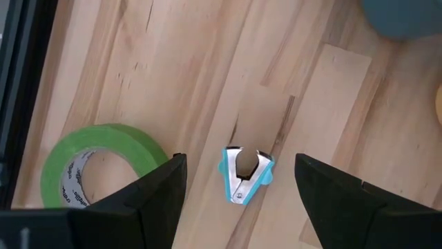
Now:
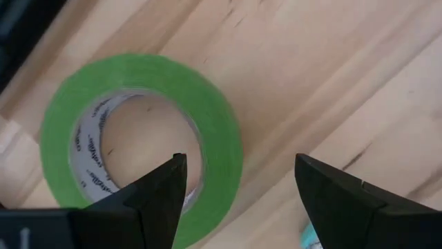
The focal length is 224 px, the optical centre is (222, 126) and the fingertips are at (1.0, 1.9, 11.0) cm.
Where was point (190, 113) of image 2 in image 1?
[122, 153]
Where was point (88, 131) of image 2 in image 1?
[71, 187]
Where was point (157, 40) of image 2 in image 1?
[90, 115]
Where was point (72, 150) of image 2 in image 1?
[64, 202]
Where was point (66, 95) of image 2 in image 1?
[48, 171]
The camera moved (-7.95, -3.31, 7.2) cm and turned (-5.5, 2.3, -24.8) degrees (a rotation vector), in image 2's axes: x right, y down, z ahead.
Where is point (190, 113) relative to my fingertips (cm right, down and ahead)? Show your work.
Same point in image 1: (122, 153)
Lens distortion: small
Corrected for the turn = (122, 153) rotated by (5.5, -2.3, 24.8) degrees = (113, 85)
Shift in x = 113 - 190 = -77 px
Pixels from centre = 113 - 222 = -109 px
Depth = (focal length * move right - pixels from centre * move ahead) / shift = (224 * (-7.95) - (-109) * 7.2) / (-77) = (-1780.8 - (-784.8)) / (-77) = -996 / (-77) = 12.9 cm
Right of the camera = (x - centre x) * depth / focal length = (190 - 222) * 12.9 / 224 = -1.8 cm
Down from the camera = (y - centre y) * depth / focal length = (113 - 126) * 12.9 / 224 = -0.7 cm
From the fingertips = (right, down, depth) - fingertips = (-1.8, -0.7, 12.9) - (1.0, 1.9, 11.0) = (-2.8, -2.6, 1.9) cm
Would the fingertips close on that exact spot? no
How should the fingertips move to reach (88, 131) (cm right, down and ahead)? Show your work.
Same point in image 1: (71, 187)
Lens distortion: small
Corrected for the turn = (71, 187) rotated by (5.5, -2.3, 24.8) degrees = (51, 95)
Shift in x = 51 - 88 = -37 px
Pixels from centre = 51 - 222 = -171 px
Depth = (focal length * move right - pixels from centre * move ahead) / shift = (224 * (-7.95) - (-171) * 7.2) / (-37) = (-1780.8 - (-1231.2)) / (-37) = -549.6 / (-37) = 14.9 cm
Right of the camera = (x - centre x) * depth / focal length = (88 - 222) * 14.9 / 224 = -8.9 cm
Down from the camera = (y - centre y) * depth / focal length = (131 - 126) * 14.9 / 224 = 0.3 cm
From the fingertips = (right, down, depth) - fingertips = (-8.9, 0.3, 14.9) - (1.0, 1.9, 11.0) = (-9.9, -1.6, 3.9) cm
Would the fingertips close on that exact spot? no
